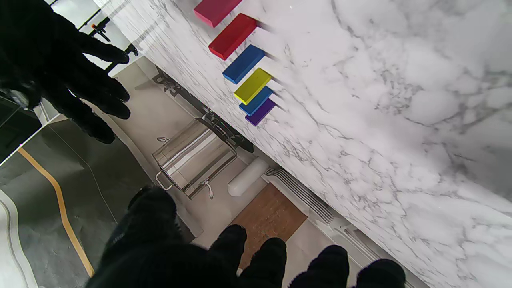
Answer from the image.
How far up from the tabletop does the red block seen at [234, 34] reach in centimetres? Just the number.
4
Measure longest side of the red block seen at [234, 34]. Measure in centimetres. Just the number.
5
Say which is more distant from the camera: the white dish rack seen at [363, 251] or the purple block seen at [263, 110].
white dish rack
